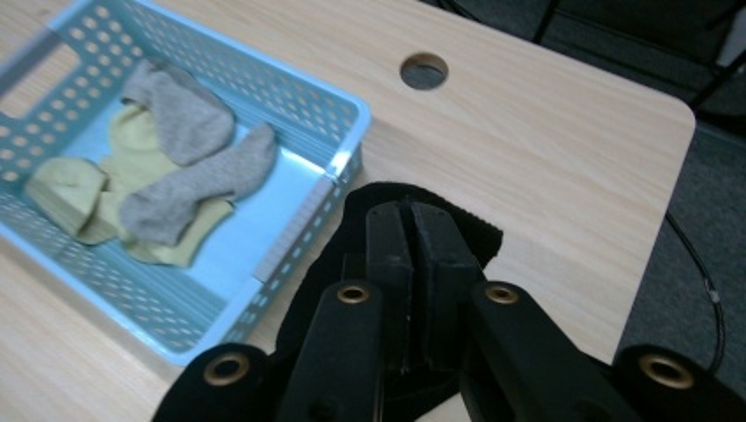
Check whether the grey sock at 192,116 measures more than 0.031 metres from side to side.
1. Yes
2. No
1.
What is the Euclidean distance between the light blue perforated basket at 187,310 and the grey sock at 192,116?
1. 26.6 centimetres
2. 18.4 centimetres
2.
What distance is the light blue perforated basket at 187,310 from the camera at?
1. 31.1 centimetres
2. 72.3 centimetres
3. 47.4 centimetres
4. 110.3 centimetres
1.
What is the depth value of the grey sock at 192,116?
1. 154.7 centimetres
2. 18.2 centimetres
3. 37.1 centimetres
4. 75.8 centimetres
3.
